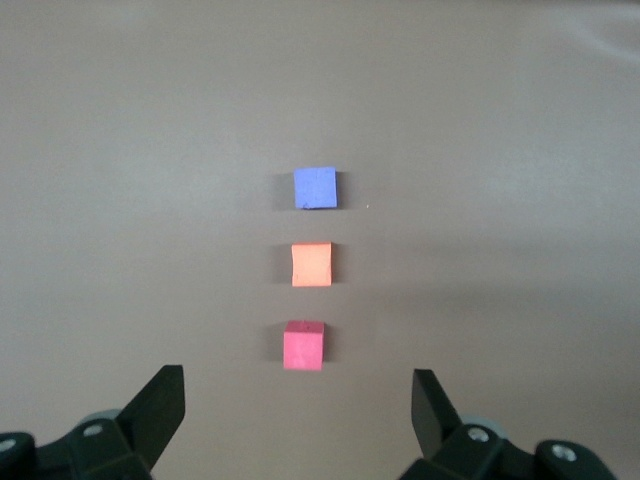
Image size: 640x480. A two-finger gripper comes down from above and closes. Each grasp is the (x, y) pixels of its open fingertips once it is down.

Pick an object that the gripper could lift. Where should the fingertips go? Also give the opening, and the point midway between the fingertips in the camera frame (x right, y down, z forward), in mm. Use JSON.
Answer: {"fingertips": [[280, 343], [329, 344]], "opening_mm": 79, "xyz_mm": [-30, 161, 628]}

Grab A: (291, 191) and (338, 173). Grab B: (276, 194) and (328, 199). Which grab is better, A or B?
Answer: A

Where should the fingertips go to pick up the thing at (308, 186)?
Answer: [[290, 189], [343, 188]]

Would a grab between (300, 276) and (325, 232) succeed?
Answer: No

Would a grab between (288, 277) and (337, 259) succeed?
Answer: Yes

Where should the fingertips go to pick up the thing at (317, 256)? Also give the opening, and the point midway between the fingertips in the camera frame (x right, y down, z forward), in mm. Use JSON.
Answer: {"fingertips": [[288, 262], [337, 261]], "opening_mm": 76, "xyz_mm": [-16, 28, 609]}

